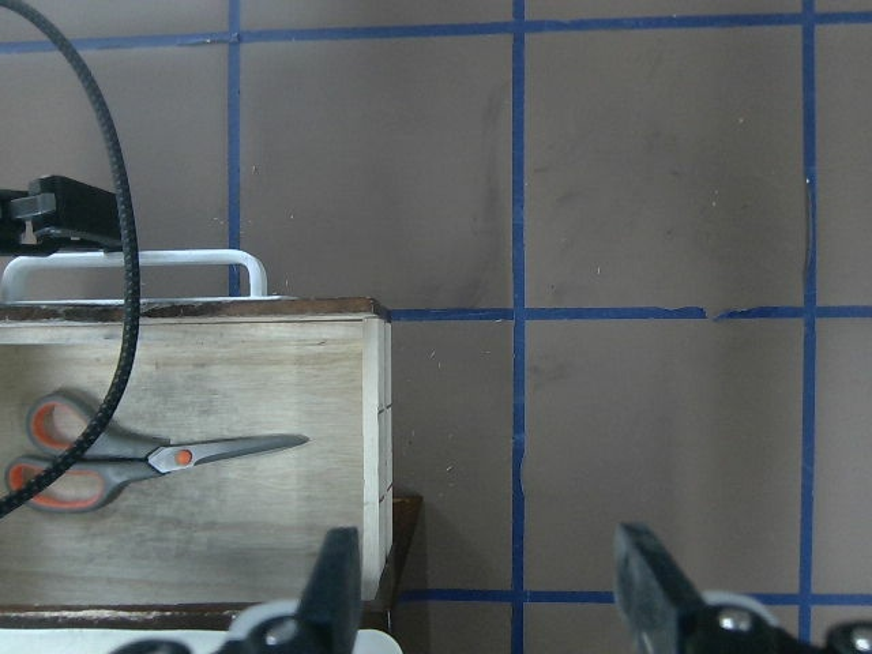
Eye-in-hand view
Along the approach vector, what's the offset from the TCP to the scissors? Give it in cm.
25.7 centimetres.
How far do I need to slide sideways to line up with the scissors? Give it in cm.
22.6 centimetres to the left.
